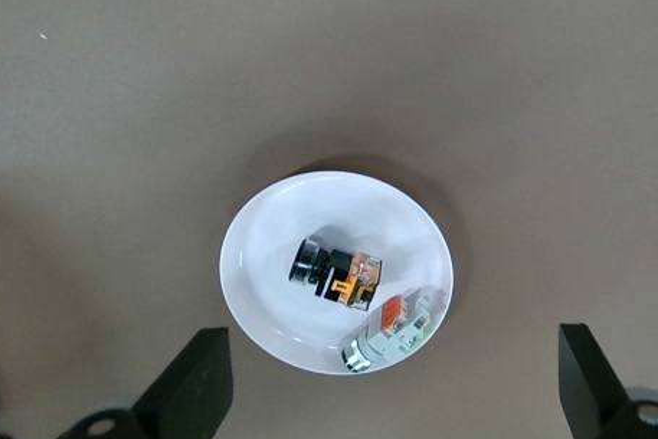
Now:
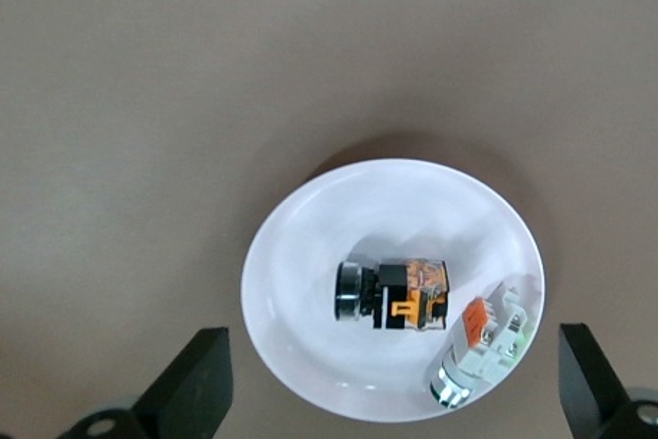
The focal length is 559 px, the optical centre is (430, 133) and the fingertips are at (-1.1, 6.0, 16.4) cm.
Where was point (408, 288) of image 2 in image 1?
[349, 273]
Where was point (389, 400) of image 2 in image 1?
[308, 353]
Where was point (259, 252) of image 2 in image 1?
[244, 216]
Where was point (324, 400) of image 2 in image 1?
[260, 339]
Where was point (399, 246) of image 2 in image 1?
[351, 240]
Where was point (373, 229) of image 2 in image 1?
[336, 221]
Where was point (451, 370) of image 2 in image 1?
[361, 343]
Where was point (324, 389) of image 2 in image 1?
[262, 331]
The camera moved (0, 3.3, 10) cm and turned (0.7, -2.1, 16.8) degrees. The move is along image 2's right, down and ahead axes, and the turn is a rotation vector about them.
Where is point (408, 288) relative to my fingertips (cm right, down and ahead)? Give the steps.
Match in image 1: (349, 273)
Lens distortion: small
With the camera's turn undone = (349, 273) rotated by (-0.7, 2.1, -16.8) degrees = (414, 294)
Parallax in x = 414 - 408 = 6 px, too small to triangulate
Depth ≈ 32.3 cm
Right of the camera = (x - centre x) × depth / focal length = (408 - 430) × 32.3 / 559 = -1.3 cm
Down from the camera = (y - centre y) × depth / focal length = (288 - 133) × 32.3 / 559 = 9.0 cm
From the fingertips = (right, down, depth) - fingertips = (-1.3, 9.0, 32.3) - (-1.1, 6.0, 16.4) = (-0.2, 3.0, 15.9) cm
Would closing now pinch that exact spot? no
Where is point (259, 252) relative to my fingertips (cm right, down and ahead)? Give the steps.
Match in image 1: (244, 216)
Lens distortion: small
With the camera's turn undone = (244, 216) rotated by (-0.7, 2.1, -16.8) degrees = (298, 269)
Parallax in x = 298 - 259 = 39 px
Pixels from centre = 298 - 430 = -132 px
Depth = (focal length × move right - pixels from centre × move ahead) / parallax = (559 × 0 - (-132) × 10) / 39 = (0 - (-1320)) / 39 = 1320 / 39 = 33.8 cm
Right of the camera = (x - centre x) × depth / focal length = (259 - 430) × 33.8 / 559 = -10.3 cm
Down from the camera = (y - centre y) × depth / focal length = (252 - 133) × 33.8 / 559 = 7.2 cm
From the fingertips = (right, down, depth) - fingertips = (-10.3, 7.2, 33.8) - (-1.1, 6.0, 16.4) = (-9.2, 1.2, 17.4) cm
Would closing now pinch that exact spot? no
